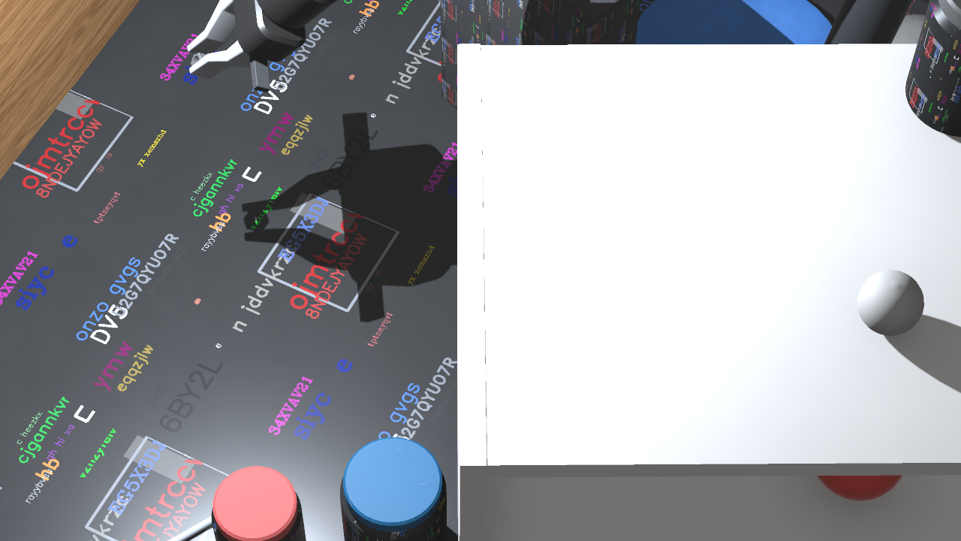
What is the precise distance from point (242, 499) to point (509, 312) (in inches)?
15.85

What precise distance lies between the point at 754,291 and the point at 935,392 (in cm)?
12.5

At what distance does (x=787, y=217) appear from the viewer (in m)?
1.32

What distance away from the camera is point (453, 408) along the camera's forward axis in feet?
5.88

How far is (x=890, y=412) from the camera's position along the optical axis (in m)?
1.24

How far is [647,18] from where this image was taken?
200.4cm

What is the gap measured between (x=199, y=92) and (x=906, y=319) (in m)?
0.92

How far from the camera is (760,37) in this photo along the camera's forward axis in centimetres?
201.2

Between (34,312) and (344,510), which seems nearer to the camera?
(344,510)

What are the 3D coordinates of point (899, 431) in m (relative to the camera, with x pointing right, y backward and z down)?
(0.249, -1.235, 0.096)

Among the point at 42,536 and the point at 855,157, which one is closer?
the point at 855,157

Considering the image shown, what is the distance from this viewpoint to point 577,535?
136.7cm

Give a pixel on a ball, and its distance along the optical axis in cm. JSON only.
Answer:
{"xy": [890, 303], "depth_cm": 124.0}

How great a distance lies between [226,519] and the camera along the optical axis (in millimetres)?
1584

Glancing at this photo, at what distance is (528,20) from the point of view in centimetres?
174.4

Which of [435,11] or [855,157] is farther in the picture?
[435,11]

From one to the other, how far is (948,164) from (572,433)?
0.32m

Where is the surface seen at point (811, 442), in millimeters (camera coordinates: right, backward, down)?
(196, -1230, 101)
